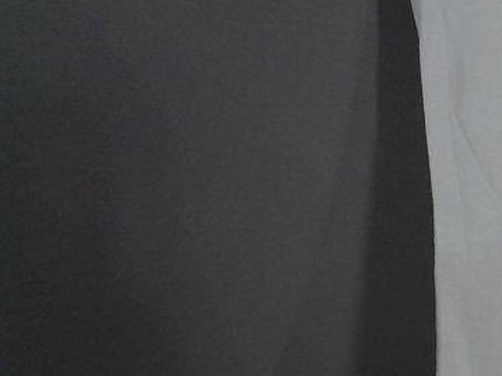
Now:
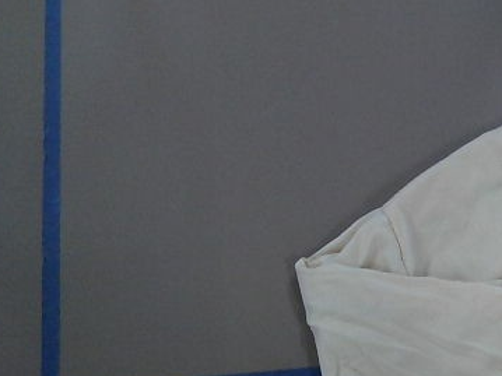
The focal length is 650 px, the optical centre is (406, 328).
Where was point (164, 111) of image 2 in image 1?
out of view
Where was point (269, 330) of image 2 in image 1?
out of view
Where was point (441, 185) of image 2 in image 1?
out of view
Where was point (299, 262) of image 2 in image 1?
out of view
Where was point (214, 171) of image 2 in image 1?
out of view
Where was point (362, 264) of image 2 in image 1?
out of view
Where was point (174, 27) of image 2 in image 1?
out of view
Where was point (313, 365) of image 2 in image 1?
out of view
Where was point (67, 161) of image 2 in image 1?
out of view
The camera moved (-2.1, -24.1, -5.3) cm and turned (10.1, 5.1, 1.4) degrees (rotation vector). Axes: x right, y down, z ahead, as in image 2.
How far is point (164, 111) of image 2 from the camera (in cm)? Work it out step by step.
Match in image 1: out of view, so can't triangulate
Depth ≈ 39.3 cm
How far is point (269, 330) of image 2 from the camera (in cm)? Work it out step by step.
Match in image 1: out of view, so can't triangulate
Depth ≈ 37.1 cm
